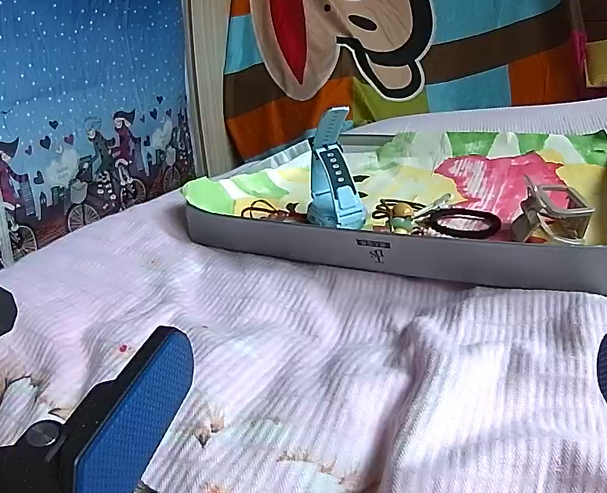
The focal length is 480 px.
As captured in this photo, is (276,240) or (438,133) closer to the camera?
(276,240)

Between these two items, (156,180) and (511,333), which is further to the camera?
(156,180)

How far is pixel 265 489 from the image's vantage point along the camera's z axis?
0.162 metres

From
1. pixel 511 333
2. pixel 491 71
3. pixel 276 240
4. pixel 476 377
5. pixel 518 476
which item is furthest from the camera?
pixel 491 71

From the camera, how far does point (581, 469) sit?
0.146 meters

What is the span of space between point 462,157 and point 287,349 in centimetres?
32.3

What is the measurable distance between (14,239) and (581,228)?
0.991 meters

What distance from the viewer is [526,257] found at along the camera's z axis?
264 mm

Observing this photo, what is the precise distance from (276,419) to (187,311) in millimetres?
126

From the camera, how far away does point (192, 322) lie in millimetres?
290

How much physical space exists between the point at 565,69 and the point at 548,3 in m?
0.258

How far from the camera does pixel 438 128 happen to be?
0.646 metres

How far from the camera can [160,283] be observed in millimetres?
334

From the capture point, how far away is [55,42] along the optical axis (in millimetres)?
928

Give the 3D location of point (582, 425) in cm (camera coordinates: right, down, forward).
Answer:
(11.2, 7.9, 16.7)

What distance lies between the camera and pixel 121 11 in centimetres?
109.2

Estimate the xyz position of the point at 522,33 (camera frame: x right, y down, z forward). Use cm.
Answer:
(72.7, -72.0, 139.0)

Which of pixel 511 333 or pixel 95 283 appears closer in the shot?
pixel 511 333

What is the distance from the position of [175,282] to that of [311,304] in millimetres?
101

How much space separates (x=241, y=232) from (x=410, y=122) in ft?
1.407

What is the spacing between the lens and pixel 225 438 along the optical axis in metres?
0.187

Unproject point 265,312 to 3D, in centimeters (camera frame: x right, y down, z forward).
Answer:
(-2.5, 4.2, 30.6)

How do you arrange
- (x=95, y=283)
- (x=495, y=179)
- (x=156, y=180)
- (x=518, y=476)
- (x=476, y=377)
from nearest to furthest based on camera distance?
(x=518, y=476) → (x=476, y=377) → (x=95, y=283) → (x=495, y=179) → (x=156, y=180)
